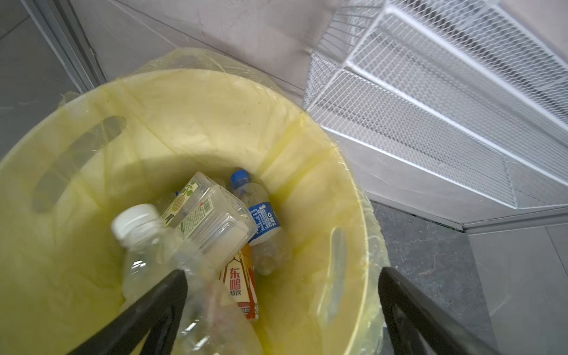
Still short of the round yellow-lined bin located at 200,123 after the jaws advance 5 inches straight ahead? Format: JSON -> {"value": true}
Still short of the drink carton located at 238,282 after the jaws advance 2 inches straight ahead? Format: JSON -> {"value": true}
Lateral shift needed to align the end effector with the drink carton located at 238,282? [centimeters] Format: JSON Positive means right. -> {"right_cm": -5}
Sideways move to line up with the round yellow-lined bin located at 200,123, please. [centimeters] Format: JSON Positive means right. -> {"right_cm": -10}
